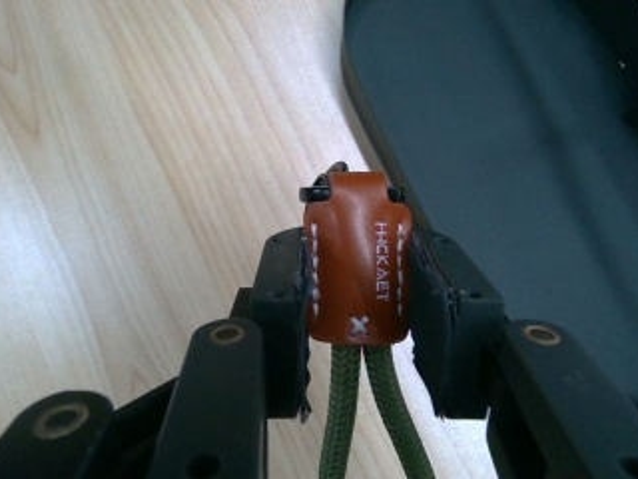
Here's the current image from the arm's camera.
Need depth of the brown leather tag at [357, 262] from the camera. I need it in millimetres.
89 mm
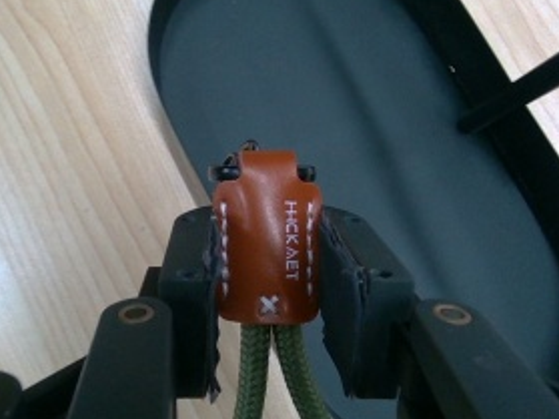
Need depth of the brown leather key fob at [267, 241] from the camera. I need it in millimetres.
93 mm
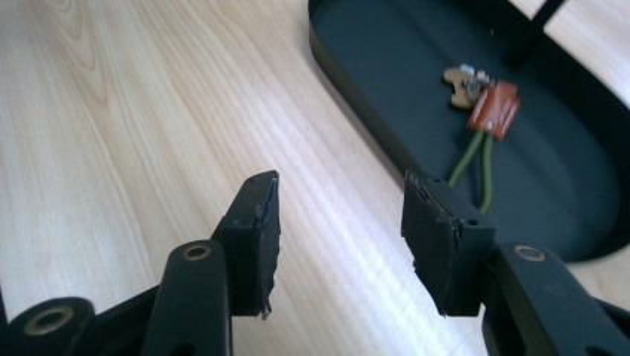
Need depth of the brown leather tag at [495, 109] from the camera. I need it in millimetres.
232 mm
